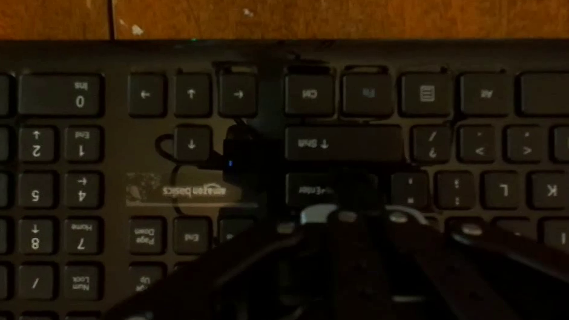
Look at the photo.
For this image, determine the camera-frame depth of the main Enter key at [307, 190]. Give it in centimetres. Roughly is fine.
It's about 18 centimetres away.

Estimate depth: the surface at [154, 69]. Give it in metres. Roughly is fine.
It's 0.18 metres away.

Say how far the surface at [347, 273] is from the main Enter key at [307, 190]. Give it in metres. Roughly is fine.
approx 0.09 metres

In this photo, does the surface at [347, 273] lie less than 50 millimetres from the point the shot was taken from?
No.

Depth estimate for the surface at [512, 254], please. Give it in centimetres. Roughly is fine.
Roughly 11 centimetres.

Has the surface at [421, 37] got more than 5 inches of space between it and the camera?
Yes.

